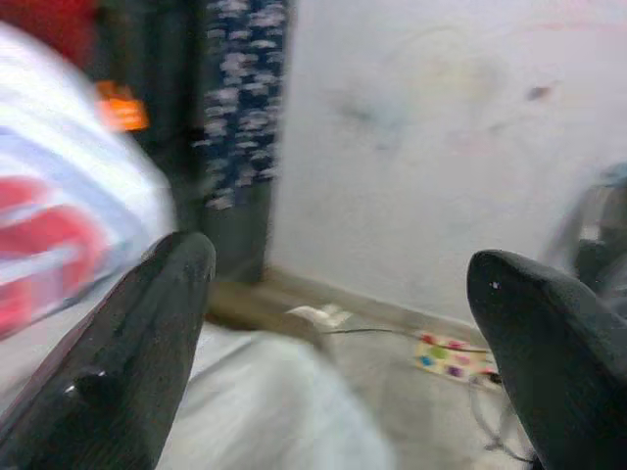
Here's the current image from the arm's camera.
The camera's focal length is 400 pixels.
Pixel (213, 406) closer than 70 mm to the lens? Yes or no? no
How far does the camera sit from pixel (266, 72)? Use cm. 97.5 cm from the camera.
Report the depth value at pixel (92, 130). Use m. Estimated at 0.277 m.
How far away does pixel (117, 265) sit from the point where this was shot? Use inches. Pixel (117, 265) sits about 9.3 in away.
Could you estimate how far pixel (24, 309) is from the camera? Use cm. About 17.6 cm.
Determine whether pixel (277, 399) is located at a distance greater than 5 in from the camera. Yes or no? yes
